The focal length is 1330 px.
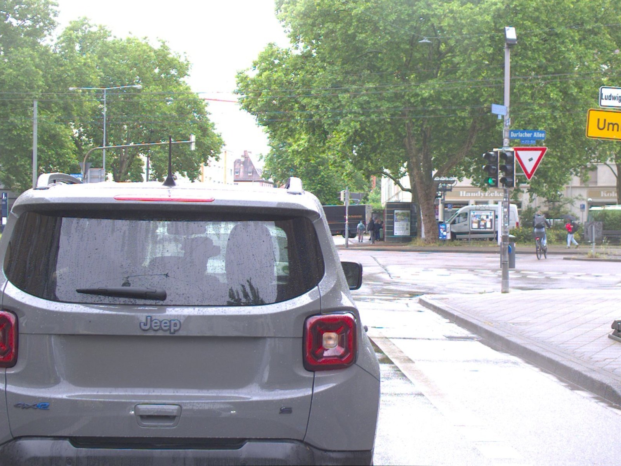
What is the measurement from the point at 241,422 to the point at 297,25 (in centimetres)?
7046

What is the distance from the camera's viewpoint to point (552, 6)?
6888 centimetres

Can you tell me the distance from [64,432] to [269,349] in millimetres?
818

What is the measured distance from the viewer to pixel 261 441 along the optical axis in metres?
4.91

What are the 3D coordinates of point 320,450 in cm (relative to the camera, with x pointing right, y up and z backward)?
(4, -81, -499)

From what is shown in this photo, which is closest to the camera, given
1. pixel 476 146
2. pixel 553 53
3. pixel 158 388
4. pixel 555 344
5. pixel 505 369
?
pixel 158 388

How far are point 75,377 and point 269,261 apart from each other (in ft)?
2.76

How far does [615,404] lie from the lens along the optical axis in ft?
38.1

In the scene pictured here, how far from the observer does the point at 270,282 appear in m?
5.03

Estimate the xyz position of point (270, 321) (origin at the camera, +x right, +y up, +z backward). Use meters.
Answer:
(-0.15, -0.33, -4.96)

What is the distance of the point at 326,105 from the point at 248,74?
671cm

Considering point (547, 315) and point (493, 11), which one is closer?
point (547, 315)

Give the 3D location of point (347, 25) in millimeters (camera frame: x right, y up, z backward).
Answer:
(1928, 10846, -69999)

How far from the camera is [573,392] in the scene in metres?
12.4

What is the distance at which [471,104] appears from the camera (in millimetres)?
70170

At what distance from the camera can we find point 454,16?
225ft

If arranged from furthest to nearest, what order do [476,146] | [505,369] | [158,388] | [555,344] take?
[476,146]
[555,344]
[505,369]
[158,388]

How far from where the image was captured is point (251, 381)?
4.95 metres

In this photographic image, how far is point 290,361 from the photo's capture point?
4.97 meters

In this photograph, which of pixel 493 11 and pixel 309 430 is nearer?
pixel 309 430

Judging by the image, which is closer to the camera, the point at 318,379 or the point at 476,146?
the point at 318,379

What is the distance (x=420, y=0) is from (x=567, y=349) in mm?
57312

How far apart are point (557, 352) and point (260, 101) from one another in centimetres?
6141
